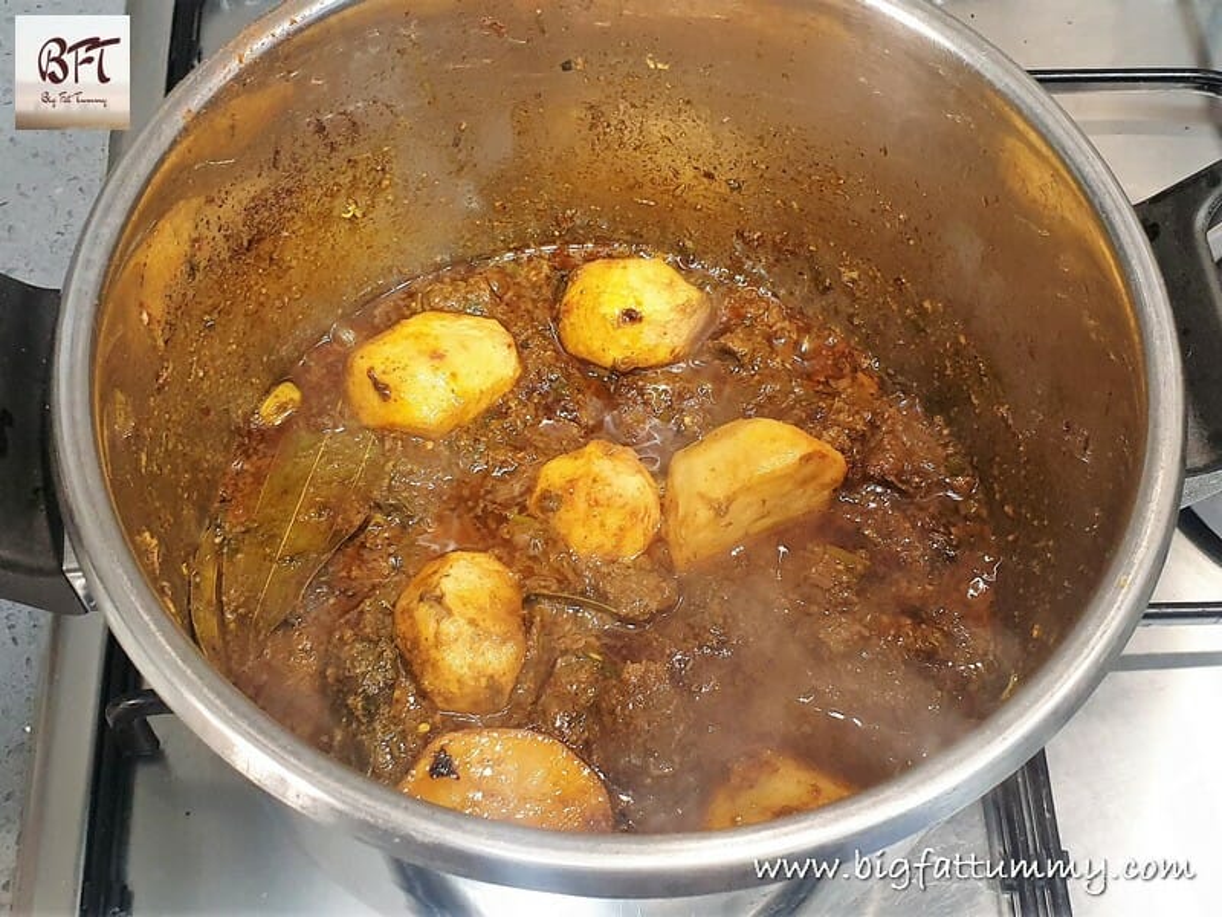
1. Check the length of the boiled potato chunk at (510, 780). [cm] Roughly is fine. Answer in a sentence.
At full length, the boiled potato chunk at (510, 780) measures close to 5 cm.
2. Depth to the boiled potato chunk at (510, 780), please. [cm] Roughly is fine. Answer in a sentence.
The camera's distance to the boiled potato chunk at (510, 780) comes out to 43 cm.
